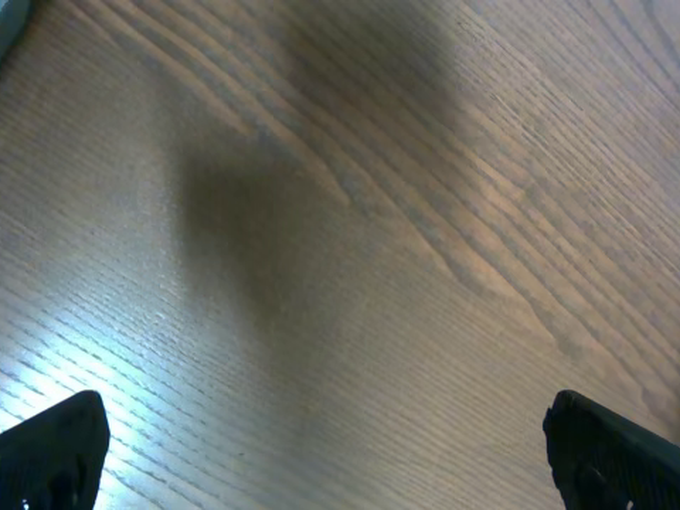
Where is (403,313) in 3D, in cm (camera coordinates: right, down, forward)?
(3.5, 3.3, 25.8)

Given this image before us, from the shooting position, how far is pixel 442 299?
0.873 feet

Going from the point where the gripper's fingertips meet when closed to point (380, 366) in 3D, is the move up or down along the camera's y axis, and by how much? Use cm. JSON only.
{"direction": "down", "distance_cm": 2.7}

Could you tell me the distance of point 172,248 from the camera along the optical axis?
219mm

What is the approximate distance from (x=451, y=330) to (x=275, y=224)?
0.388 ft

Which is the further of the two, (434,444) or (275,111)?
(434,444)

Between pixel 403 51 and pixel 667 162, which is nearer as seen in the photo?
pixel 403 51

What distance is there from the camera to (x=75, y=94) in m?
0.21

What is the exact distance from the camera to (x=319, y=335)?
24.3 cm

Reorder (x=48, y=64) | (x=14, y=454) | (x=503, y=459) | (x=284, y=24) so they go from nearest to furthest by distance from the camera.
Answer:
(x=14, y=454) → (x=48, y=64) → (x=284, y=24) → (x=503, y=459)

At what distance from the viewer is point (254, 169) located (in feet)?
0.76

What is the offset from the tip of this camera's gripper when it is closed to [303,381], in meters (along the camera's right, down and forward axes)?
(-0.015, 0.032, 0.145)

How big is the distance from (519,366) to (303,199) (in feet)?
0.54

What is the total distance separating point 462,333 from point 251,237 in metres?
0.13

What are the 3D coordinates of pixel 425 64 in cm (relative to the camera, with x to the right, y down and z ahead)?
(4.8, -10.8, 26.2)

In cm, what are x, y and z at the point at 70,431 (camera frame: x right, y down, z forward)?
(-5.0, 3.3, 8.2)

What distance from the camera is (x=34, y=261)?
201 millimetres

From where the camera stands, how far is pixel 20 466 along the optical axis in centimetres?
7.0

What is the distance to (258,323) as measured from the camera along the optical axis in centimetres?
23.3

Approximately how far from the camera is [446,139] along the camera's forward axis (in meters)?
0.27

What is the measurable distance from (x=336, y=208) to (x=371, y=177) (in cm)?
2.7

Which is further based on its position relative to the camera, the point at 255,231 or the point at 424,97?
the point at 424,97

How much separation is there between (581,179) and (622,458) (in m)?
0.26

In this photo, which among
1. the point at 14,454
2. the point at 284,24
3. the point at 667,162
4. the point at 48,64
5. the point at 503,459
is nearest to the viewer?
the point at 14,454

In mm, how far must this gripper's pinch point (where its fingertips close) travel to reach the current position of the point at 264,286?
144

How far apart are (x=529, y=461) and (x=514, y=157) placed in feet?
0.61

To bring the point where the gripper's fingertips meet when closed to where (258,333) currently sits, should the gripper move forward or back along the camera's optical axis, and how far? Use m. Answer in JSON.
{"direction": "forward", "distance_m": 0.138}
